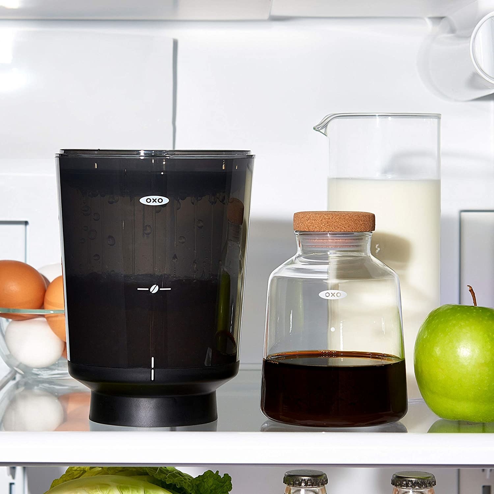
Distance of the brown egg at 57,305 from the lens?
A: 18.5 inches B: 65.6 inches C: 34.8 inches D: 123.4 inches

C

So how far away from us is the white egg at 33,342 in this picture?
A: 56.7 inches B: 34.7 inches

B

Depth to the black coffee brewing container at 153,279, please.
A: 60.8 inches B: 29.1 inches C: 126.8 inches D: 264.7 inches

B

